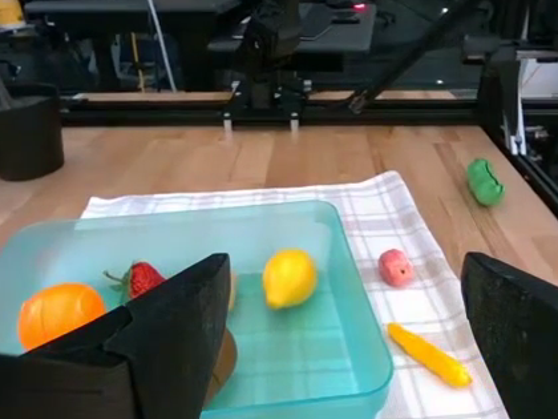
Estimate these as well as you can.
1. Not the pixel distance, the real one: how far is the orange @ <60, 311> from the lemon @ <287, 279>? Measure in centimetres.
~15.9 cm
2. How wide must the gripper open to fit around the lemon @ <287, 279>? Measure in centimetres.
~4.2 cm
